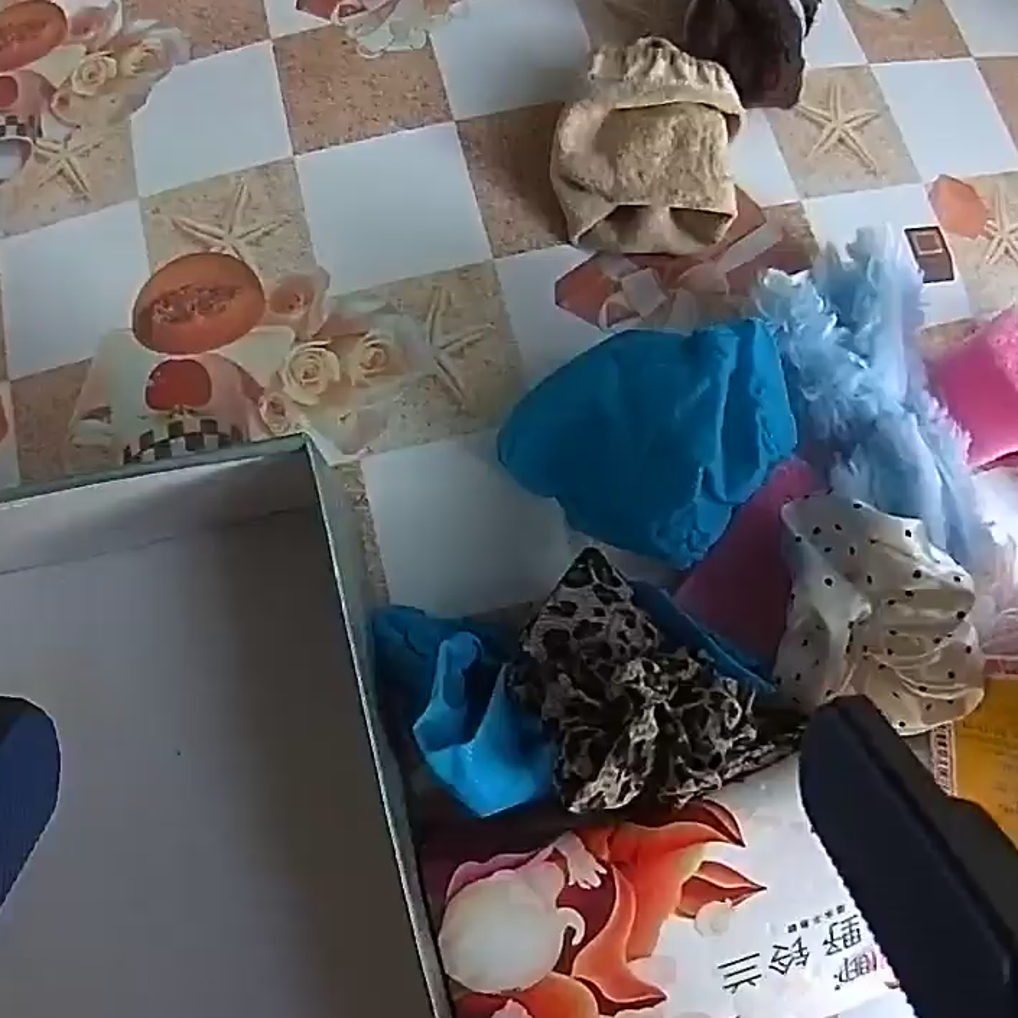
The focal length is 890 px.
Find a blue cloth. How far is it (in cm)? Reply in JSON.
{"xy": [653, 436], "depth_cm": 25.0}
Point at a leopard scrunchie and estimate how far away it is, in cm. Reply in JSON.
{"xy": [638, 696], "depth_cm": 23.8}
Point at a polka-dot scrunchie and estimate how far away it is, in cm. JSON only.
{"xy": [884, 610], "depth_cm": 24.9}
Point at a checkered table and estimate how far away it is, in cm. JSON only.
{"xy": [191, 119], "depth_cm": 34.5}
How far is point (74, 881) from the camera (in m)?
0.292
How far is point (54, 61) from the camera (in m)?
0.353
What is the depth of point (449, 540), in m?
0.315
